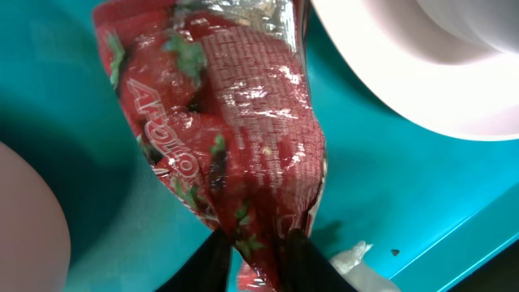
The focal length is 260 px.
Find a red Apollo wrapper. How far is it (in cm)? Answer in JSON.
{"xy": [203, 57], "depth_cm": 6.7}
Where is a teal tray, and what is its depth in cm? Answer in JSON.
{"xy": [420, 199], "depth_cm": 13.3}
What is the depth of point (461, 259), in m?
0.142
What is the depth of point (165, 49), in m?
0.066
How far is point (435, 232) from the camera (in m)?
0.145
